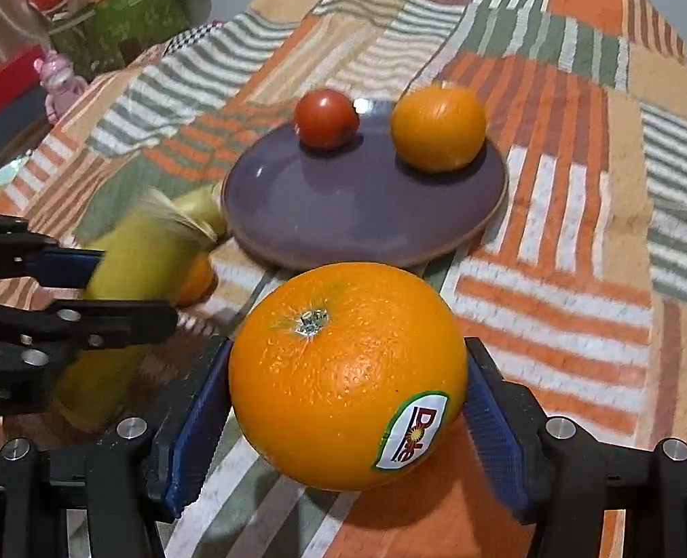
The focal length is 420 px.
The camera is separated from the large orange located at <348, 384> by 3 inches.
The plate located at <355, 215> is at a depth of 10 inches.
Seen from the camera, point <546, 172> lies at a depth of 10 inches.
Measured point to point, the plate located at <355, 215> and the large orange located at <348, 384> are 7 inches apart.
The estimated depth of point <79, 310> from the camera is 5 inches.
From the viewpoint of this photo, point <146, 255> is 6 inches away.
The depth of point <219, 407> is 4 inches.
